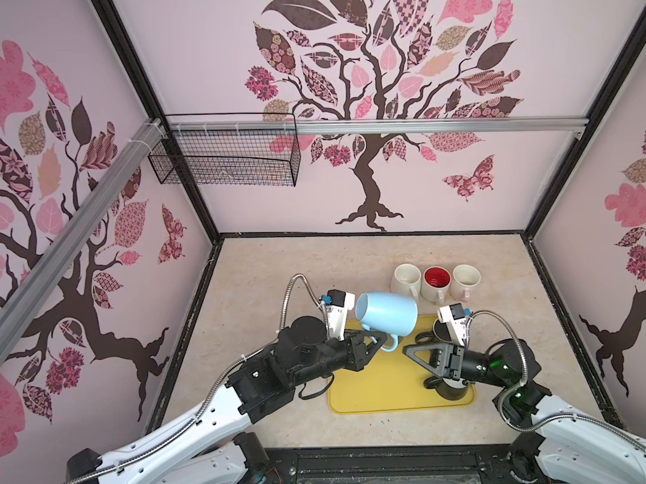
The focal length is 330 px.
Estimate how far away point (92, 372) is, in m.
0.679
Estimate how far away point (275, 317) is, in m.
1.016
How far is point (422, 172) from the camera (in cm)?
110.4
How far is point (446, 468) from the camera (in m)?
0.765
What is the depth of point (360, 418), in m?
0.829
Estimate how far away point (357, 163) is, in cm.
107.3
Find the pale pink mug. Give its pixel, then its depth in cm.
(466, 278), 101.5 cm
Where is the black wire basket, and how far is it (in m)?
(201, 146), 0.961 m
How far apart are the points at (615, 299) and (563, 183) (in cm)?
43.5
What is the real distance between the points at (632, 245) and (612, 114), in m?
0.363
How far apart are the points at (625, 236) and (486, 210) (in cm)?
44.5
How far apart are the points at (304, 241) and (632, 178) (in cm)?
97.9
